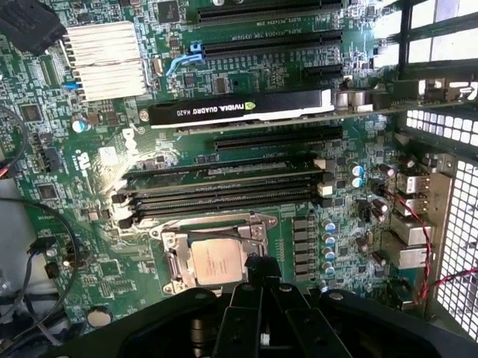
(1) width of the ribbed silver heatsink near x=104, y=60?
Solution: 48 mm
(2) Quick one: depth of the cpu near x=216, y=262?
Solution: 238 mm
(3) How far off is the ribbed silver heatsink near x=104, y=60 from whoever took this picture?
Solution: 184 mm
